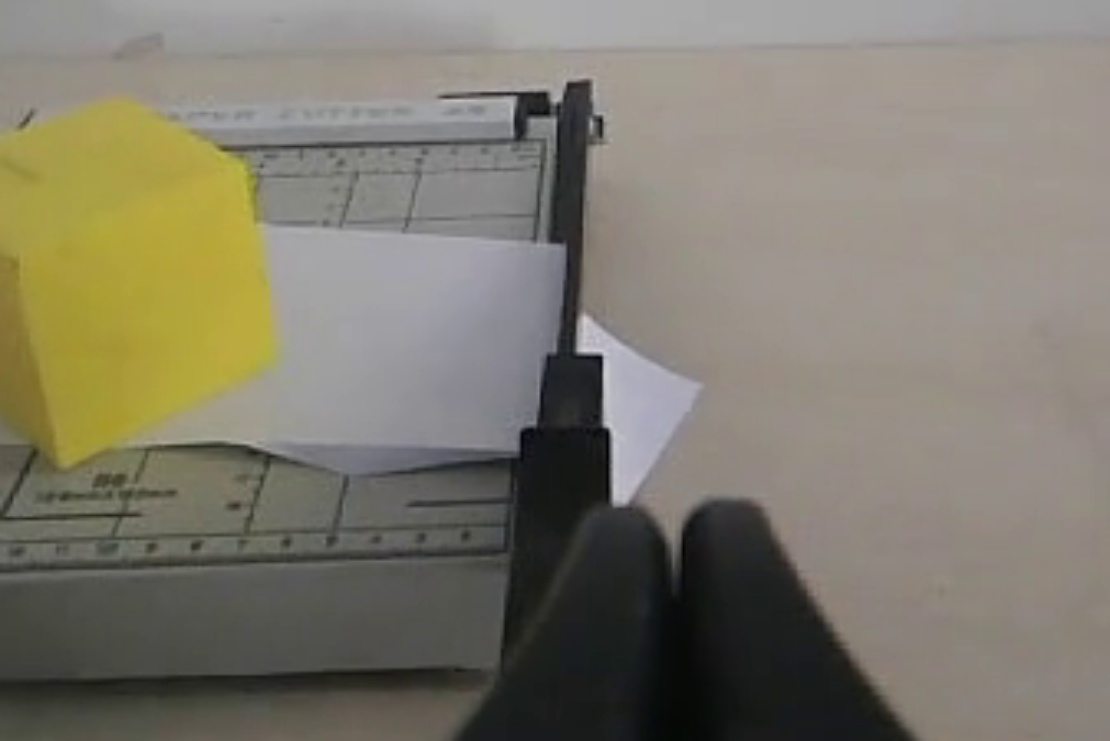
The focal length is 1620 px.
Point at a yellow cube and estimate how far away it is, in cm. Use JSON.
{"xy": [87, 245], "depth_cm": 38.7}
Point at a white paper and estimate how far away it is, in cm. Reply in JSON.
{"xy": [416, 337], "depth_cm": 44.9}
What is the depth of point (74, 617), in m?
0.38
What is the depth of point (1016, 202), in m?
0.59
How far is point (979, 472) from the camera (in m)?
0.46
